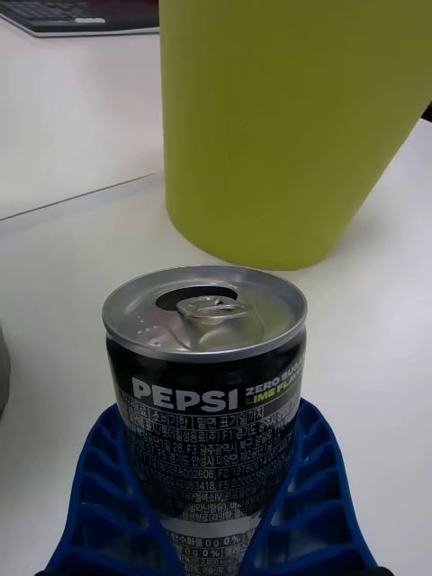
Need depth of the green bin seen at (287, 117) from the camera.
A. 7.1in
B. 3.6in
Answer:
A.
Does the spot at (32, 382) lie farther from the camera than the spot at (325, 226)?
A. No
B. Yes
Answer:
A.
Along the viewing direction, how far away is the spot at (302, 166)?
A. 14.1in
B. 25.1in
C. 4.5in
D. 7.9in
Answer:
D.
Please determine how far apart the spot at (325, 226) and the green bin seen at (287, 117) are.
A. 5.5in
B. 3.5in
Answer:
B.
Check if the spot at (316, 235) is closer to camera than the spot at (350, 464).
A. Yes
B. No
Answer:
B.
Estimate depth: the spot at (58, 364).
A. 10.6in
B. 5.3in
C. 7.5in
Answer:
C.
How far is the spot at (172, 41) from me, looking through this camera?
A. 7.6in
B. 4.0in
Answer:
A.
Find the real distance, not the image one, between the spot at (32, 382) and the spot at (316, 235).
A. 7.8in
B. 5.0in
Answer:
A.
